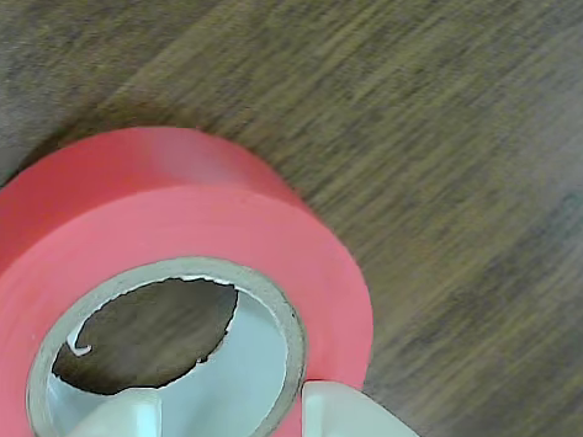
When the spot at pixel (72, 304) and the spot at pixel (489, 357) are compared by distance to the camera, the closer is the spot at pixel (72, 304).
